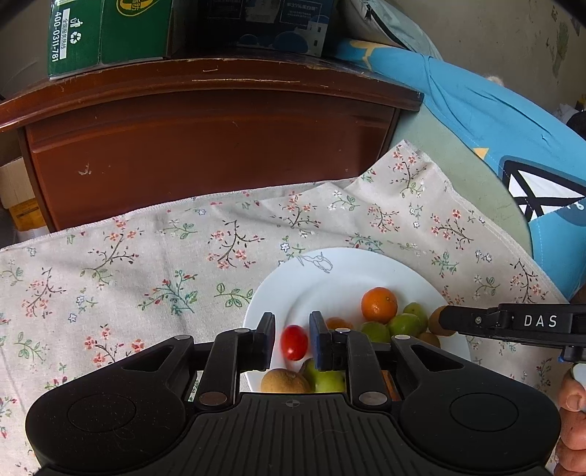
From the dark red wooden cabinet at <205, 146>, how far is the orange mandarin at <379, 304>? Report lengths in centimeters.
about 22 centimeters
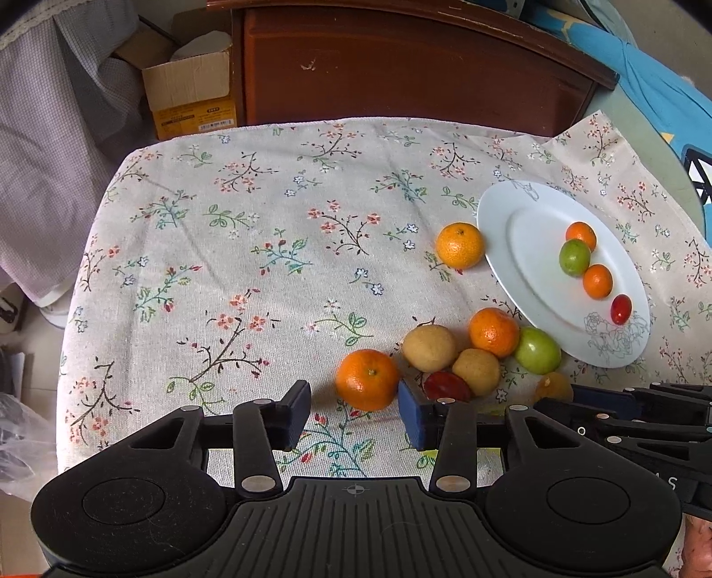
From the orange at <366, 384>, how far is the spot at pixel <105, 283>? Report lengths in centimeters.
about 19 centimeters
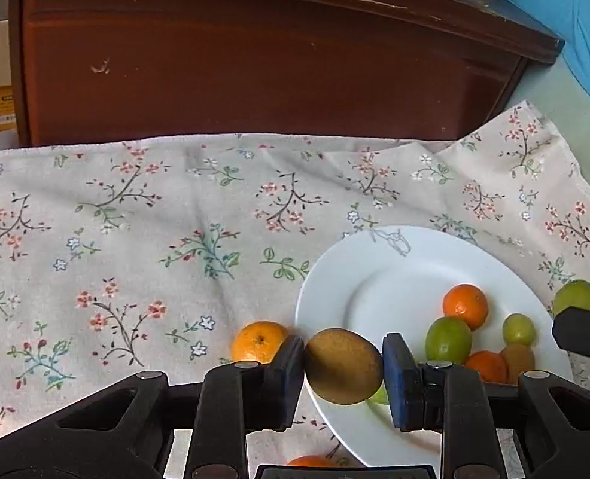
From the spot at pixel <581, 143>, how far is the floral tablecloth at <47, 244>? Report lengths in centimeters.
about 44 centimeters
